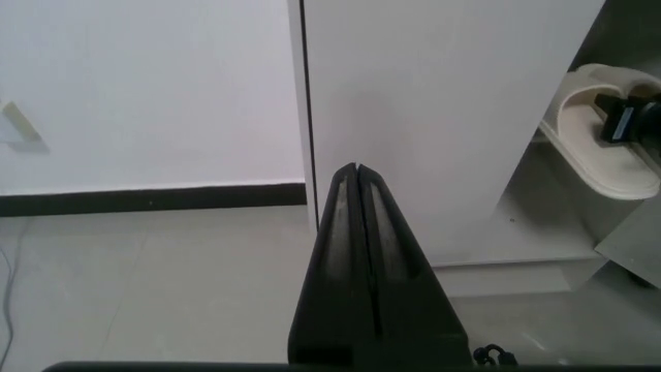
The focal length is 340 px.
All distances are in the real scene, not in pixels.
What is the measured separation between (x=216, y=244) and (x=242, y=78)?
0.33 meters

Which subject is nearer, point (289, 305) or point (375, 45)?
point (375, 45)

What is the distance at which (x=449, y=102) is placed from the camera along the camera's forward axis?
0.29 meters

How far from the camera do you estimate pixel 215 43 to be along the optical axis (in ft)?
1.59

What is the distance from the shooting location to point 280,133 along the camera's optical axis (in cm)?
59.5

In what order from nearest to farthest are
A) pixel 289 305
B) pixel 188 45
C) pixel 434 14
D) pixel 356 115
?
pixel 434 14 → pixel 356 115 → pixel 188 45 → pixel 289 305

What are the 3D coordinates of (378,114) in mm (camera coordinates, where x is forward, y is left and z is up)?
(292, -45, 69)

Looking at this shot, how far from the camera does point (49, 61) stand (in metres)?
0.49

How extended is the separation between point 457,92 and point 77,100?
582 mm

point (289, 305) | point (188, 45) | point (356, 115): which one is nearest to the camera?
point (356, 115)

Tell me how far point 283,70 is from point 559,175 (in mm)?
514

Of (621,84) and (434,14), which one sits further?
(621,84)

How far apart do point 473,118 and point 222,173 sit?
489 mm

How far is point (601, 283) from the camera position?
2.003ft

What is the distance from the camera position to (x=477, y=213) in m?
0.40

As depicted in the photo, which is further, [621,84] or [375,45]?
[621,84]

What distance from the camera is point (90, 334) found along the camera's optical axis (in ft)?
1.86

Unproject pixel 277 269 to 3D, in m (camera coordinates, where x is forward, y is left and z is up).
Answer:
(0.629, 0.093, -0.144)

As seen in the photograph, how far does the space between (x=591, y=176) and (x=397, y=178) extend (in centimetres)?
18.5

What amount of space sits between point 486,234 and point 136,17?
0.61m

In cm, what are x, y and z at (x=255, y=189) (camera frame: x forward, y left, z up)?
(67.3, 14.3, 0.6)

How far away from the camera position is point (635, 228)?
1.467ft

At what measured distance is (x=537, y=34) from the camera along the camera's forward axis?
24.7 centimetres
